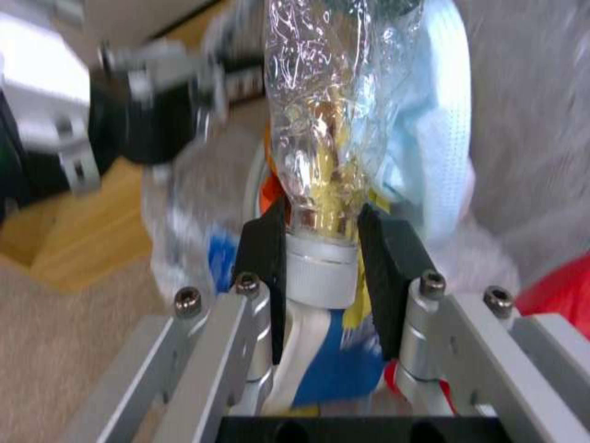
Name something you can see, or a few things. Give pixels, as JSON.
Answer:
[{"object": "light-blue mask", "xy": [430, 135]}]

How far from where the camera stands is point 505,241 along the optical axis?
0.388 m

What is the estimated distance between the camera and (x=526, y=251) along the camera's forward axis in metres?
0.377

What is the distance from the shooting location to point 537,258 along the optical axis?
1.214 feet
